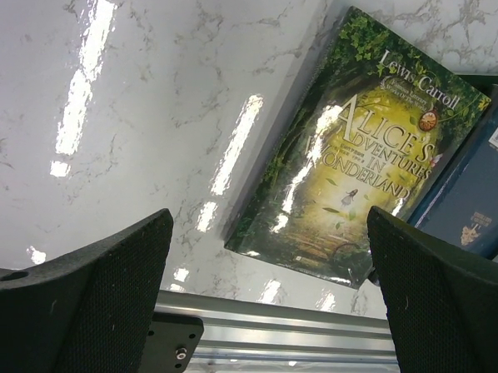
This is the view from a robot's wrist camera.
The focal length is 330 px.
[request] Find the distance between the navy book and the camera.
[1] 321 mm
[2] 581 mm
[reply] 1
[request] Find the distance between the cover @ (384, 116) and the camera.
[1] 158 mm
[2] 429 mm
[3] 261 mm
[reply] 3
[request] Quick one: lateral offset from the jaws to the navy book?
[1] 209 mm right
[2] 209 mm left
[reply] 1
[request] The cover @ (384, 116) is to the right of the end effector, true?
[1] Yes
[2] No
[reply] 1
